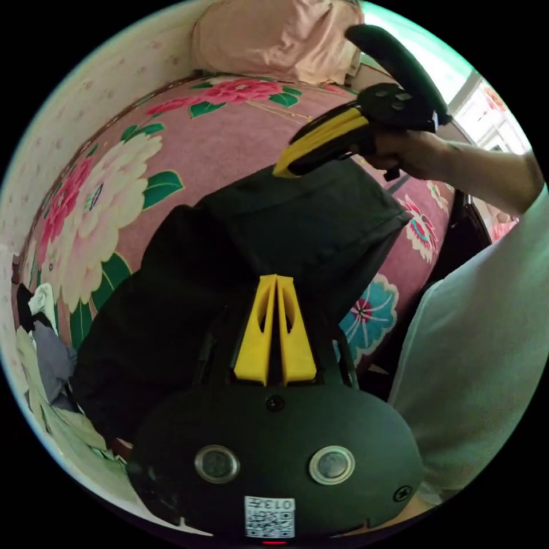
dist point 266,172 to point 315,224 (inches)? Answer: 4.2 inches
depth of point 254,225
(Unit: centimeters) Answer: 18.7 centimeters
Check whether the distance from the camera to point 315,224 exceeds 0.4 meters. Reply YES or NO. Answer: NO
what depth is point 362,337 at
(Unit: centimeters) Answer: 19.4 centimeters
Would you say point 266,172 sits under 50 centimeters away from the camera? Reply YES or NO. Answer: YES
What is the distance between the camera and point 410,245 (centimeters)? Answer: 23.4 centimeters
